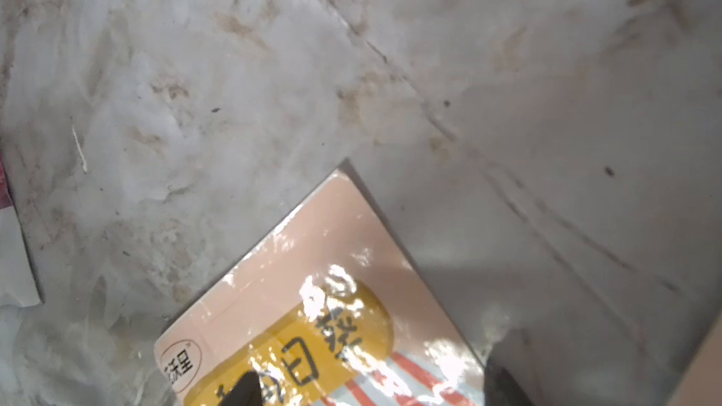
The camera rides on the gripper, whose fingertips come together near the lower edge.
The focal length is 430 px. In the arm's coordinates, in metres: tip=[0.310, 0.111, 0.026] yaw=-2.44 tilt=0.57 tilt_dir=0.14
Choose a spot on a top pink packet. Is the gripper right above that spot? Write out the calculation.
Top pink packet: at (353, 366)
Going straight down, the gripper lands at: (402, 358)
Gap right in the image ≈ -0.014 m
Gap up in the image ≈ -0.006 m
Image right, in the arm's axes = (cos(yaw), sin(yaw)) = (cos(-2.44), sin(-2.44)) = (-0.764, -0.645)
Image up, in the arm's axes = (-sin(yaw), cos(yaw)) = (0.645, -0.764)
Move = gap right · image right + gap up · image up = -0.014 · (-0.764, -0.645) + (-0.006) · (0.645, -0.764) = (0.007, 0.014) m
Target = tip + move = (0.310, 0.111) + (0.007, 0.014) = (0.317, 0.125) m
Length of the move = √(0.007² + 0.014²) = 0.016 m
Lined up (within 0.02 m)? 0.016 < 0.02, so yes
